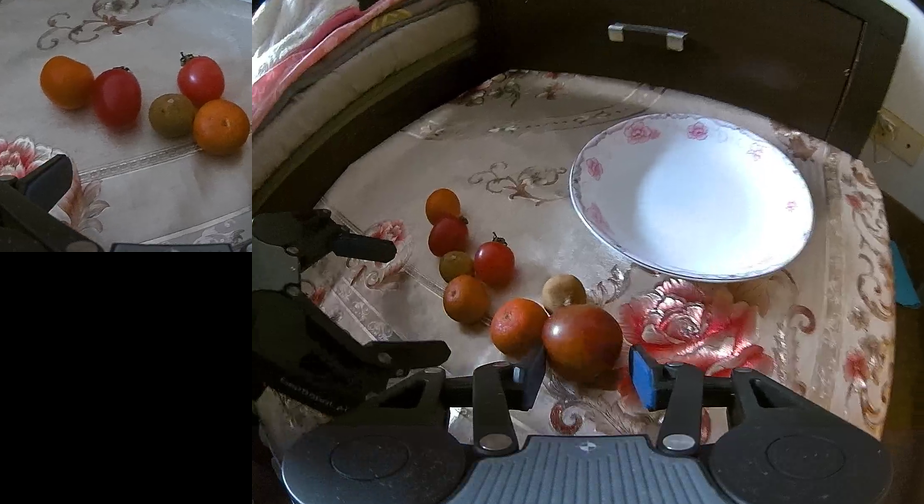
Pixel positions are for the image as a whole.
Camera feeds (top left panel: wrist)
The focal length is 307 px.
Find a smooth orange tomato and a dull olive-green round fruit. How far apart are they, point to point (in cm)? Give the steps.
Smooth orange tomato: pixel (67, 82), depth ≈ 17.0 cm
Dull olive-green round fruit: pixel (172, 115), depth ≈ 16.6 cm
Offset in the image plane ≈ 6.3 cm
Depth offset = 17.0 − 16.6 = 0.4 cm
Total distance = √(offset in the image plane² + depth offset²) = √(6.3² + 0.4²) = 6.3 cm
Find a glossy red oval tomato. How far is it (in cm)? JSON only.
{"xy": [116, 96], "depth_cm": 16.7}
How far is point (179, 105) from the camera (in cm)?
16.8
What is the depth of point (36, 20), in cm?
23.2
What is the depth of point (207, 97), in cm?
17.8
